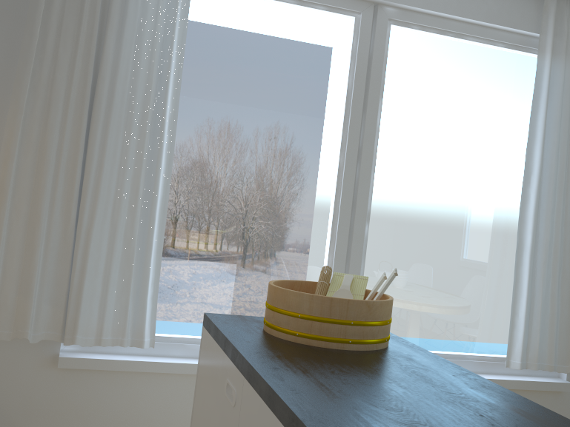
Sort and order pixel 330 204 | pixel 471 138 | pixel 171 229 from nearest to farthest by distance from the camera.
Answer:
pixel 171 229, pixel 330 204, pixel 471 138

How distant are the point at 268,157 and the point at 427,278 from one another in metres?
1.11

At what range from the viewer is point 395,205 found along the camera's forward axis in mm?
3542

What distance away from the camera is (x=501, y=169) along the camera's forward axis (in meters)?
3.72

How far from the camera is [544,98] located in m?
3.61

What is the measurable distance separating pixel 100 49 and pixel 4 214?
2.78 ft

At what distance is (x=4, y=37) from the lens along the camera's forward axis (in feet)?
9.42

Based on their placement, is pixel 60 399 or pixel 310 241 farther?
pixel 310 241

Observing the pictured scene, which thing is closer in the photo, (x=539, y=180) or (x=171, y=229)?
(x=171, y=229)

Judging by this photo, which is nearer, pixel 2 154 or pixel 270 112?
pixel 2 154

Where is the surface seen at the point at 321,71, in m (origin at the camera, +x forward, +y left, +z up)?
(3.40, -0.19, 0.74)

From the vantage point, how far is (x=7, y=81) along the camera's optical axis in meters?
2.88

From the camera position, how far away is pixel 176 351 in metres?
3.21

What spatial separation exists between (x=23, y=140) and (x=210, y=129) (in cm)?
87

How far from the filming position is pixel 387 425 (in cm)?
119

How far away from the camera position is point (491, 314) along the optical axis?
373 centimetres

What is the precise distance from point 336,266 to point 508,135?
4.17ft

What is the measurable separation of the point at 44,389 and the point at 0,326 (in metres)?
0.37

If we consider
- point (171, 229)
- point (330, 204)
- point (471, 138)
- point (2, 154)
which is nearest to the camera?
point (2, 154)

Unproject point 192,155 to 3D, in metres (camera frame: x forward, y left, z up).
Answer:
(3.22, 0.46, 0.29)

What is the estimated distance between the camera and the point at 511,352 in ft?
11.8

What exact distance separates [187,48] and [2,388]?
1.78m

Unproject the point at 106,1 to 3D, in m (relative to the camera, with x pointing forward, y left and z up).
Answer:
(2.96, 0.82, 0.98)
